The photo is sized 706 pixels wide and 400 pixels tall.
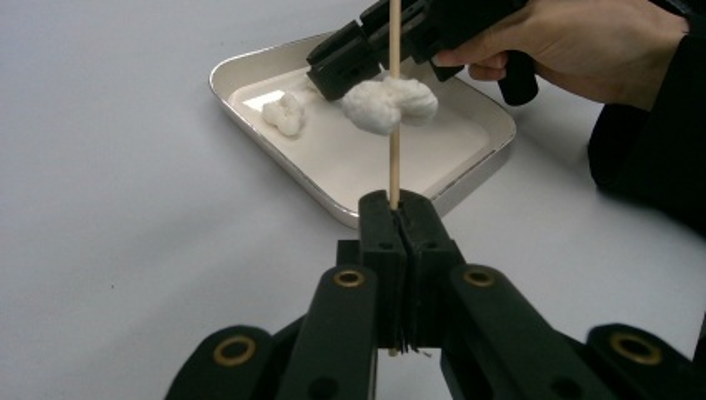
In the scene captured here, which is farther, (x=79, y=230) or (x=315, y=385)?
(x=79, y=230)

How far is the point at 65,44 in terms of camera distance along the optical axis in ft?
0.764

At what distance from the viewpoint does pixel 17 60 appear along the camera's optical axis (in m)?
0.213

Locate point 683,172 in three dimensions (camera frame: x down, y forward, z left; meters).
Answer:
(-0.015, 0.199, -0.183)

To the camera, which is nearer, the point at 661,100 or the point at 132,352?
the point at 132,352

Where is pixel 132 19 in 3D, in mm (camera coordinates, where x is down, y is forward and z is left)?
(-135, 267, 165)

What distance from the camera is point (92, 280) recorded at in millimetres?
138

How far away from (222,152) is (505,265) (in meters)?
0.158

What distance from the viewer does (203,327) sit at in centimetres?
13.4

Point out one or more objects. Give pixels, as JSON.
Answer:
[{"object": "thin wooden skewer", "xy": [395, 140]}]

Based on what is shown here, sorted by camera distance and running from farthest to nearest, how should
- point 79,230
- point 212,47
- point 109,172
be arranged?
point 212,47 → point 109,172 → point 79,230

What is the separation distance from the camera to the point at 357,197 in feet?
0.617

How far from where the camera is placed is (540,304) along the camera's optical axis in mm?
167

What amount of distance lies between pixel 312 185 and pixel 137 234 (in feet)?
0.255

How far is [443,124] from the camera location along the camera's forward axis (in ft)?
0.803

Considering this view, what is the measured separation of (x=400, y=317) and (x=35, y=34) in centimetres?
29.8

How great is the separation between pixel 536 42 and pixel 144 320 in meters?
0.226

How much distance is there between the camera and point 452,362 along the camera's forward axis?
0.070 m
